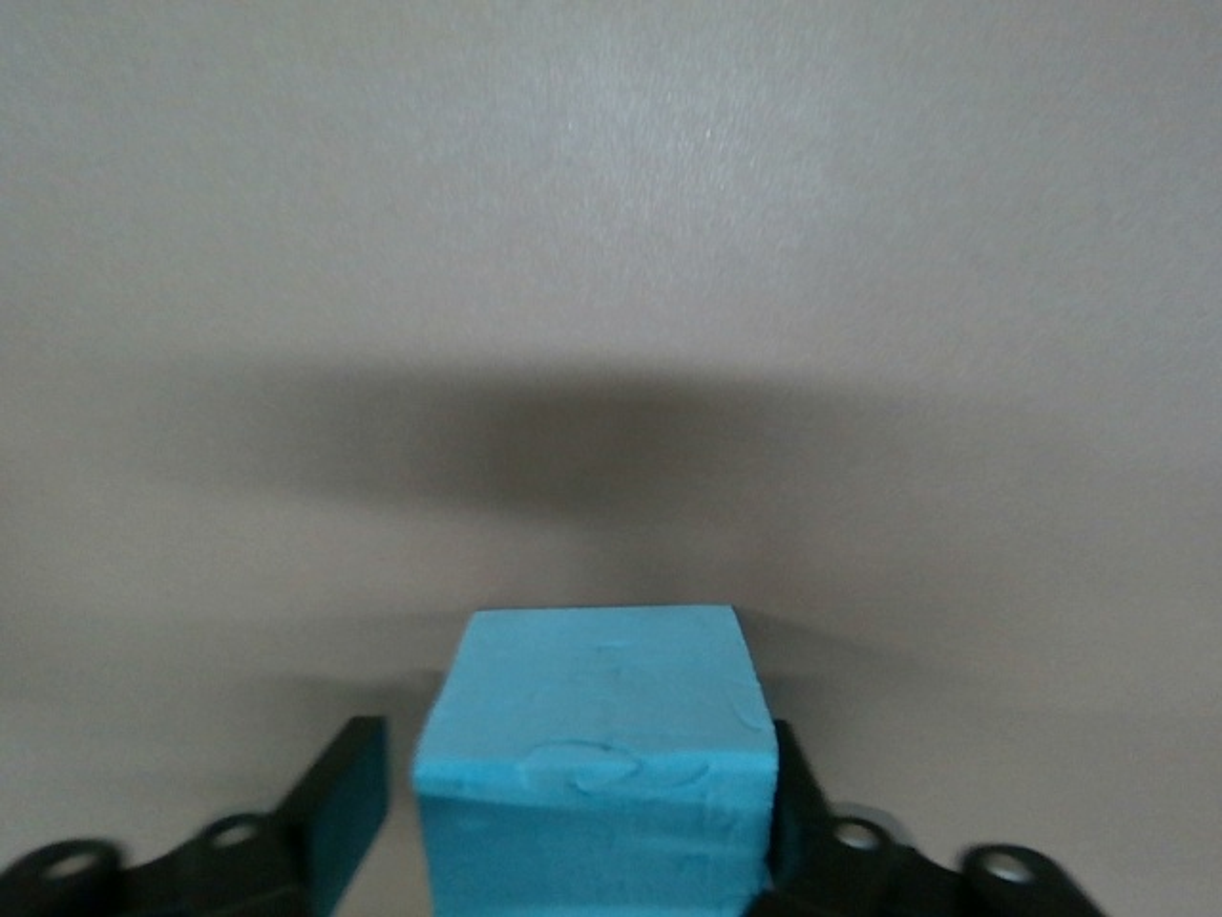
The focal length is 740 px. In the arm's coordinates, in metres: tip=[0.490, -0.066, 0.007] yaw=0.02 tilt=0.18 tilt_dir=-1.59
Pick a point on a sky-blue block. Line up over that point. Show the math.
Sky-blue block: at (596, 765)
Going straight down, the gripper lands at: (570, 746)
Offset right in the image ≈ 0.007 m
Offset up in the image ≈ 0.024 m, after correcting for the viewing angle (in raw pixels, the point is below the landing spot)
Image right, in the arm's axes = (cos(yaw), sin(yaw)) = (cos(0.02), sin(0.02)) = (1.000, 0.020)
Image up, in the arm's axes = (-sin(yaw), cos(yaw)) = (-0.020, 1.000)
Move = offset right × image right + offset up × image up = 0.007 × (1.000, 0.020) + 0.024 × (-0.020, 1.000) = (0.007, 0.024) m
Goal = tip + move = (0.490, -0.066) + (0.007, 0.024) = (0.497, -0.042) m
Length of the move = √(0.007² + 0.024²) = 0.025 m
Lined up to begin with (within 0.02 m)? 0.025 ≥ 0.02, so no
